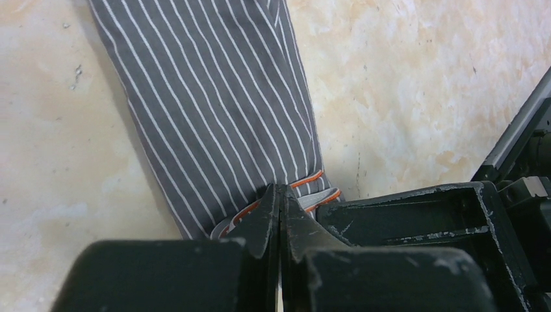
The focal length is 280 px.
1. Under 300 mm from the camera, the grey striped underwear @ (214, 103)? True or false?
True.
2. Say the depth of point (128, 88). Roughly is fine.
Approximately 127 mm.
3. How far back from point (215, 97) is point (366, 147) along the optical axis? Roughly is fine.
Approximately 60 mm.
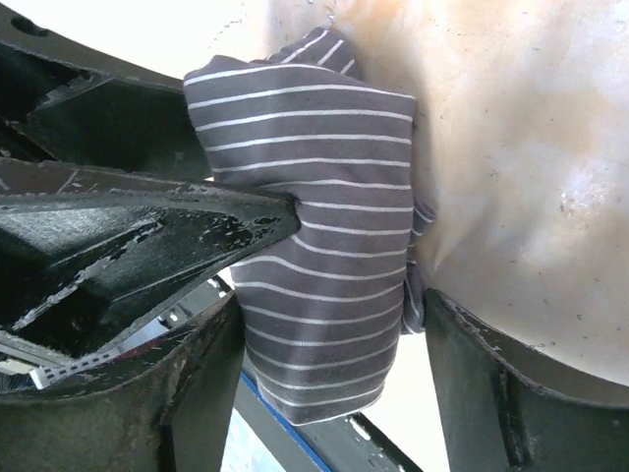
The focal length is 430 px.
4. Under 200 mm from the camera, point (354, 50)? True or false?
True.
5. Say the depth of the roll @ (315, 177). Roughly is fine.
Approximately 115 mm.
6. How far back from point (136, 226) is point (414, 383) along the optical axis? Roughly is fine.
Approximately 61 mm.
